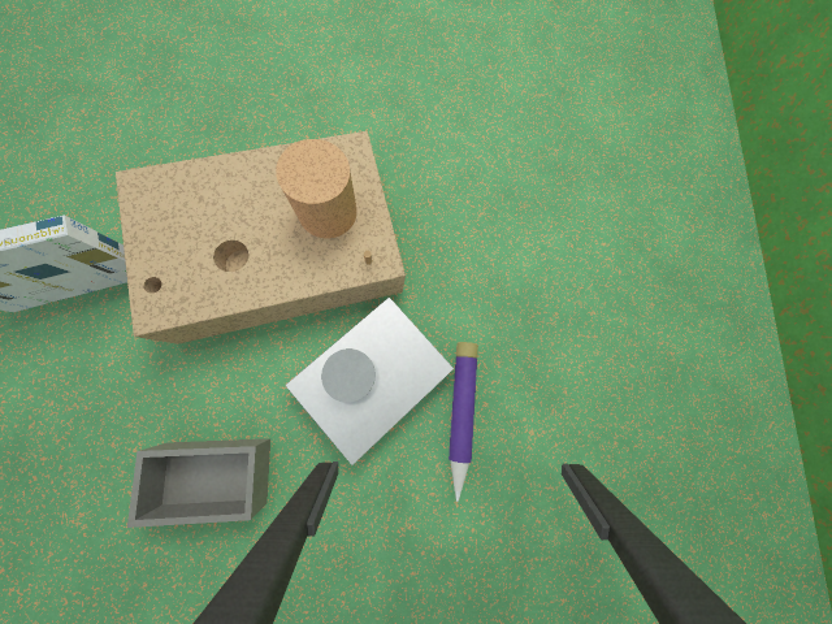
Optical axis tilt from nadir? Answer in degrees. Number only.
12

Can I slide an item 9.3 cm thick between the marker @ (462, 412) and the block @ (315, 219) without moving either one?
nope

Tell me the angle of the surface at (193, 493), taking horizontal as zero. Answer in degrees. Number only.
0

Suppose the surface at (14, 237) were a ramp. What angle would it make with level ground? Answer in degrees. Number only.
0

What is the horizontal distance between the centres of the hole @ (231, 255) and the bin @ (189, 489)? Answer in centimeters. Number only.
15.4

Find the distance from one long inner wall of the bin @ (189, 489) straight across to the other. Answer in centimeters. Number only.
3.7

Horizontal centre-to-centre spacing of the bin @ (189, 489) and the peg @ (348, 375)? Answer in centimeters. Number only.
12.2

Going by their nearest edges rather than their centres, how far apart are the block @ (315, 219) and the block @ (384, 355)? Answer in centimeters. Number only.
0.8

